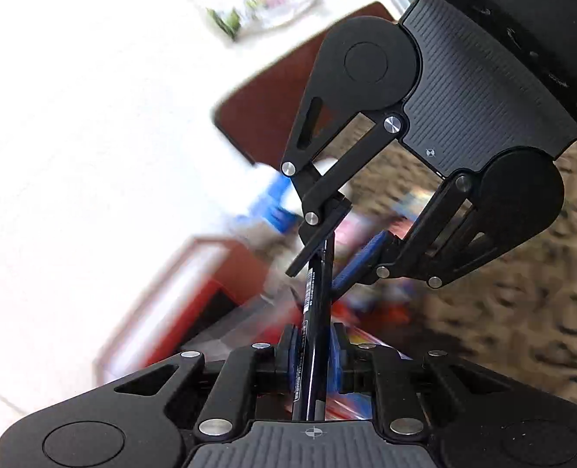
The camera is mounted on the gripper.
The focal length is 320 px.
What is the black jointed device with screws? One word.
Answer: gripper
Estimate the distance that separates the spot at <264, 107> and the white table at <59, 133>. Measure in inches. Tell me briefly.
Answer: roughly 16.7 in
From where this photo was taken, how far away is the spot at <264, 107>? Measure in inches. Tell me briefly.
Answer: Roughly 26.5 in from the viewpoint.
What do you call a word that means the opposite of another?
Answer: an antonym
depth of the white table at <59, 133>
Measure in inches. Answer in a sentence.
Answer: It's roughly 17.1 in from the lens.
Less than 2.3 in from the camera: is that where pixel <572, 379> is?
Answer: No.
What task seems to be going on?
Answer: moving a thin dark item
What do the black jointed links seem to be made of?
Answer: black plastic
